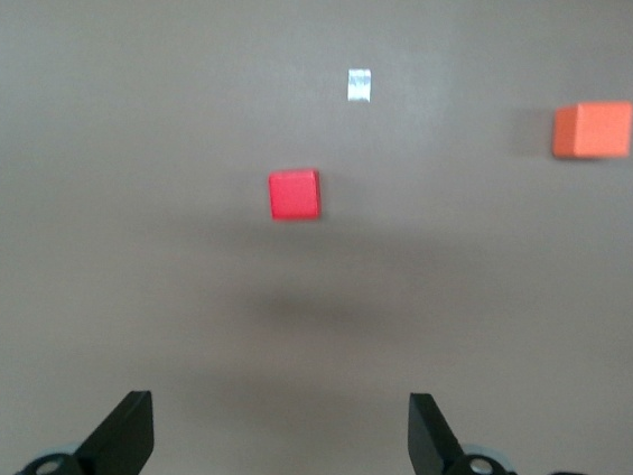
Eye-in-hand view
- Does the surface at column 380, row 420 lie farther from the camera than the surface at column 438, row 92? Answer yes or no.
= Yes.
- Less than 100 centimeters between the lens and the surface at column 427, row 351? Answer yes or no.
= Yes.
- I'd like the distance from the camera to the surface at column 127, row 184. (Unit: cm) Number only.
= 50.4
